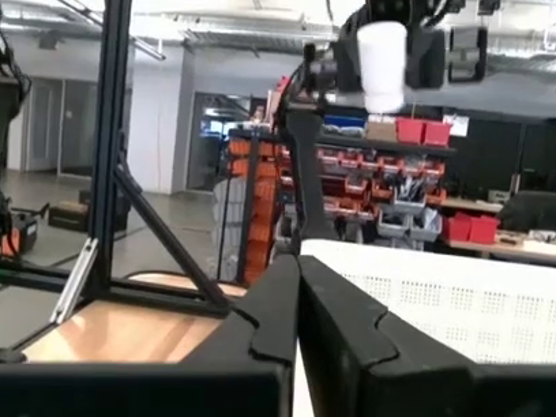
Relative to pixel (395,245), pixel (26,38) is further back by 5.9 feet.
Relative to pixel (244,413), pixel (431,158) is further back by 6.5 feet.
Relative to pixel (333,206), pixel (526,45) is further back by 4.4 feet.
From the lens, pixel (258,143) is about 8.0 feet away.
The Euclidean distance from pixel (258,143) to pixel (333,206) measures 1.8 feet.
